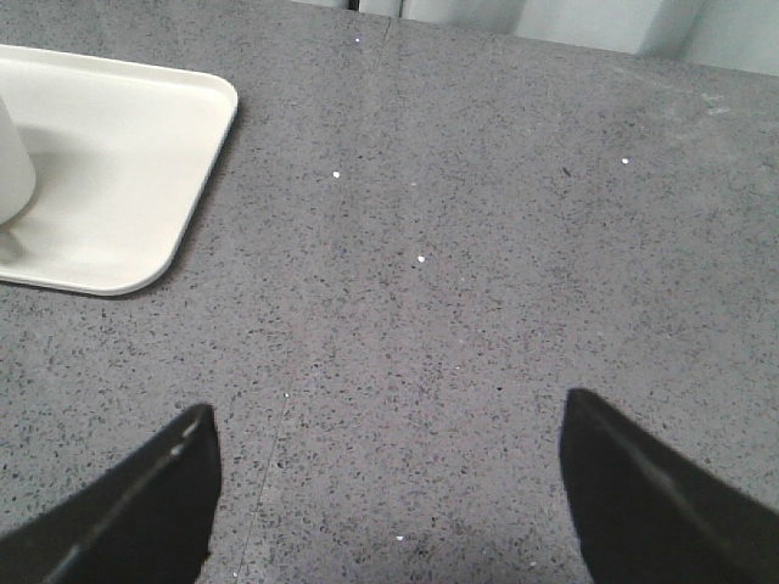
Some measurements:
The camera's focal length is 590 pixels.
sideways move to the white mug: 9.4 inches left
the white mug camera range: 15.3 inches
